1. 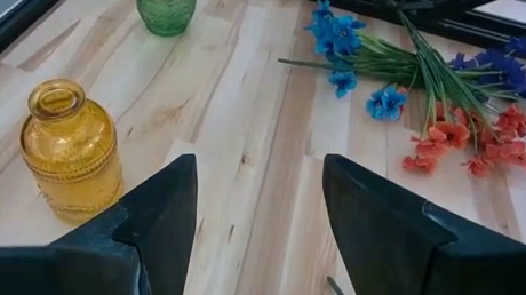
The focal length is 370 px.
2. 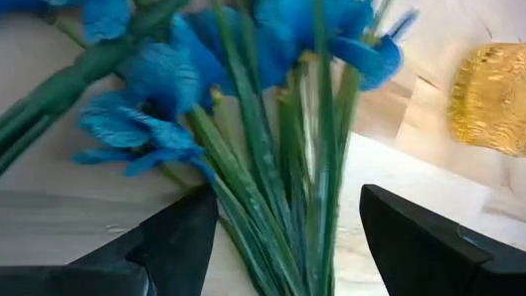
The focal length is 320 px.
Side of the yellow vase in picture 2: right.
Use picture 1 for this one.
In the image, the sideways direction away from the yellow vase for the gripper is right.
